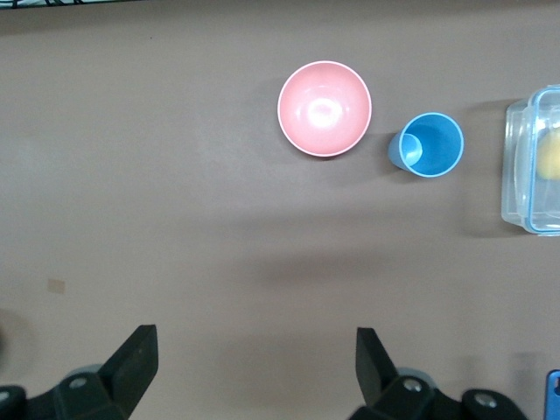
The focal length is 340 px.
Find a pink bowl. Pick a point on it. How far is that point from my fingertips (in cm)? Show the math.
Where the fingertips would meet: at (259, 334), depth ≈ 16.4 cm
Pink bowl: at (324, 101), depth ≈ 52.6 cm
Forward = object depth - fingertip depth = 52.6 - 16.4 = 36.2 cm
Right of the fingertips ≈ 7.6 cm
Down from the fingertips ≈ -23.1 cm
Total distance = sqrt(forward^2 + right^2 + down^2) = sqrt(36.2^2 + 7.6^2 + (-23.1)^2) = 43.6 cm
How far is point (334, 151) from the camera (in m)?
0.504
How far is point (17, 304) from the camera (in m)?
0.594
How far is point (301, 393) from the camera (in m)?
0.595
